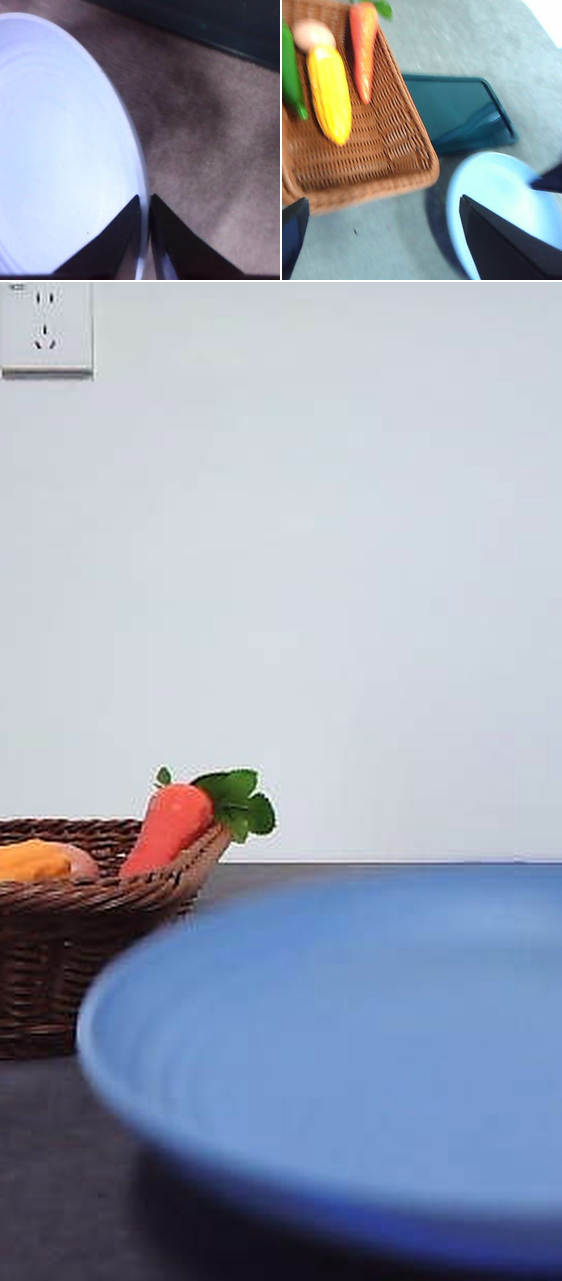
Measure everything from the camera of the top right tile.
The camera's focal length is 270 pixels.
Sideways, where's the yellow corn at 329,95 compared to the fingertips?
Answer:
left 2.7 inches
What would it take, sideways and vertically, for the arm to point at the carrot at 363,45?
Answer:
left 1.3 inches, up 2.5 inches
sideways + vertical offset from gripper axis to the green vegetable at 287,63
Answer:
left 4.9 inches, up 1.7 inches
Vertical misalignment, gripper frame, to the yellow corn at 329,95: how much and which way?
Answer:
up 0.3 inches
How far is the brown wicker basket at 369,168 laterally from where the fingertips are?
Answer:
left 0.8 inches
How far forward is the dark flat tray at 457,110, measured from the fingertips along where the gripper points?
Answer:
15.4 inches
